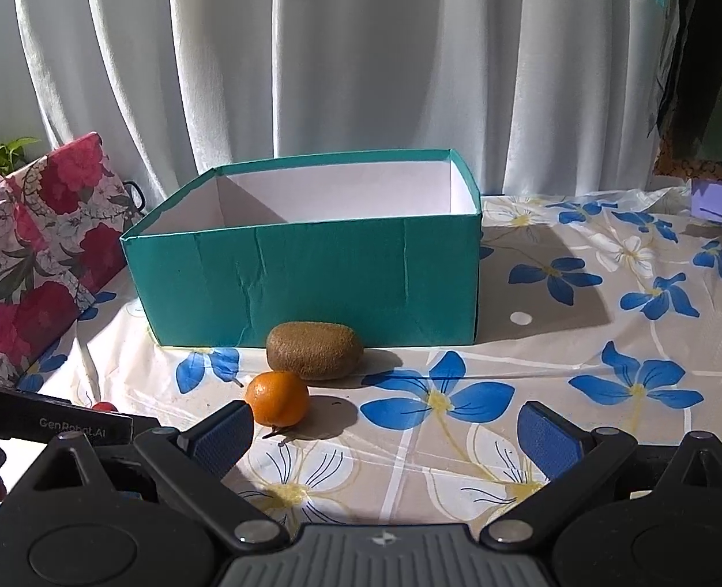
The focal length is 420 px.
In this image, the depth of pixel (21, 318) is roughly 36.1 centimeters.
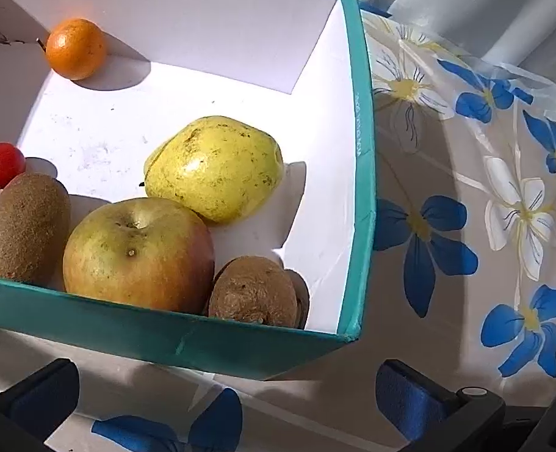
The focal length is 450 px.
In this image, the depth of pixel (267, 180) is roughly 23.0 centimeters.
